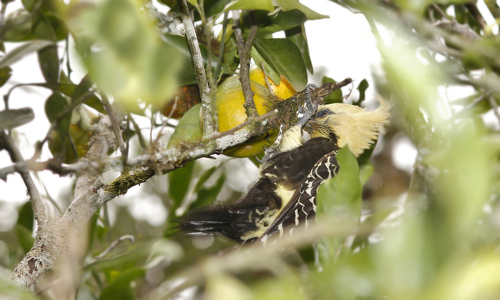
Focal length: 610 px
Prompt: Planning a pinch grasp on the orange fruit at (239, 113): how wide is it? Answer in a sentence.
Response: To grasp the orange fruit at (239, 113), the gripper must open about 7.9 centimeters.

Prompt: the thin twig at (243, 67), width
Answer in a sentence.
Response: To fit around the thin twig at (243, 67), the fingers should spread 0.8 centimeters.

Prompt: What's the depth of the orange fruit at (239, 113) in this frame? Answer in a sentence.
Response: The distance from the camera to the orange fruit at (239, 113) comes out to 51.4 centimeters.

